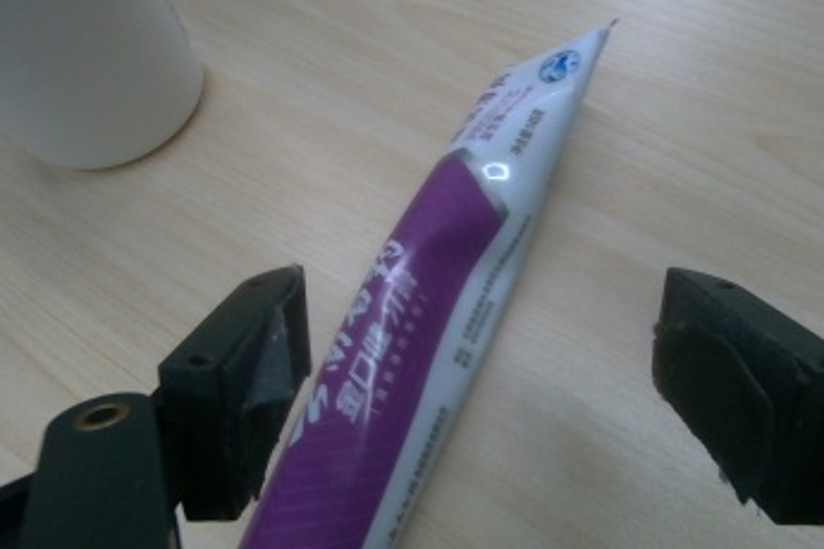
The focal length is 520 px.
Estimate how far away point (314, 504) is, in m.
0.107
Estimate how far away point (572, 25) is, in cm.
19.7
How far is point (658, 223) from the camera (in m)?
0.159
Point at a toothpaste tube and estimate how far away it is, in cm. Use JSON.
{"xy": [402, 364], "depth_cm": 11.9}
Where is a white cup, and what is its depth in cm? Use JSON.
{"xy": [60, 51], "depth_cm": 14.0}
